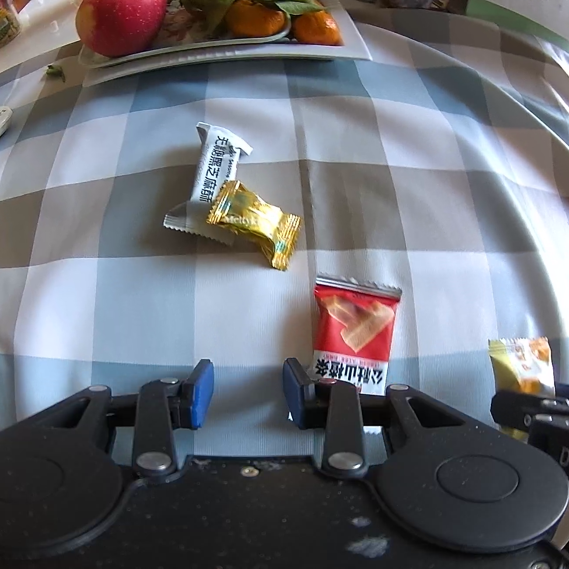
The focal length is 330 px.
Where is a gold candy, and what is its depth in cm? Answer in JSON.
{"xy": [239, 210], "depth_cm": 17.1}
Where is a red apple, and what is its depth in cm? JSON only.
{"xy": [115, 28], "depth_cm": 17.0}
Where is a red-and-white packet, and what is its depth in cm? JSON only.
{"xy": [358, 313], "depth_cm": 16.5}
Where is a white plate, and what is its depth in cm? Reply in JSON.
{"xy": [356, 48], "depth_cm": 21.3}
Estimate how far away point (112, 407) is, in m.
0.088
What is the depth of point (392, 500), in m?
0.046
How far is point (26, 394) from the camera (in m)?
0.169
